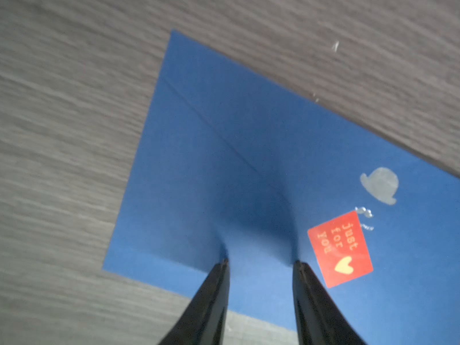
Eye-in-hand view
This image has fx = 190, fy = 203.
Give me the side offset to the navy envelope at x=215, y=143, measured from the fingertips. Left by 1.8 cm
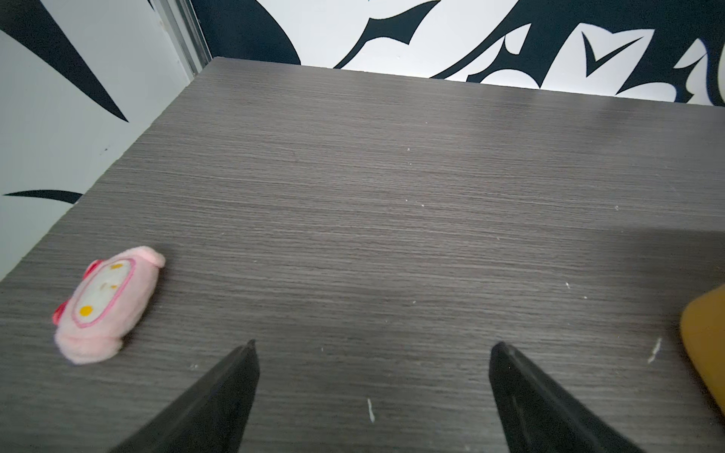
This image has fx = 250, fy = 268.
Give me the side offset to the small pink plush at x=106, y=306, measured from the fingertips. Left by 14.4 cm
